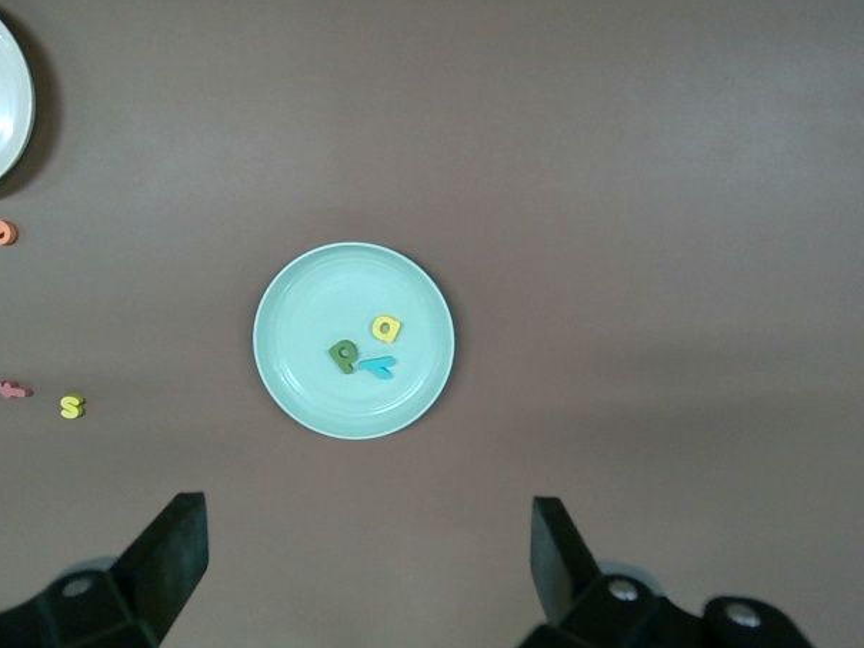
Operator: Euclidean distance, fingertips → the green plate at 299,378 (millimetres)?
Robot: 422 millimetres
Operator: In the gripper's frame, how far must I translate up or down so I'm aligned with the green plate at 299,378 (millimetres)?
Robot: 61 millimetres down
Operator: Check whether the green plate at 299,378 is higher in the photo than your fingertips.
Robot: yes
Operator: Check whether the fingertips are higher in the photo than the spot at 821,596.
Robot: yes
